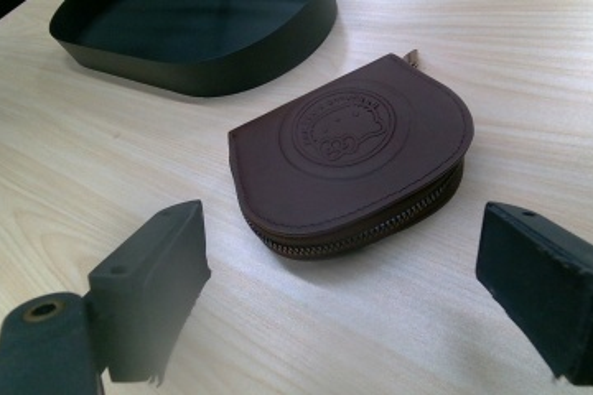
Q: i need to know: does the brown leather pouch at [346, 160] go farther from the camera or closer to the camera when it's moved to the black tray at [196, 46]?
A: farther
Q: The black tray at [196, 46] is where the brown leather pouch at [346, 160] has to end up. Which way does it move, left or right?
A: left
Q: So the gripper opens to 5.7 cm. Is the brown leather pouch at [346, 160] narrow enough for it? Write 1 for yes and 0 for no.
A: 0
Q: The direction from the brown leather pouch at [346, 160] to the black tray at [196, 46] in the image: down or up?
A: up
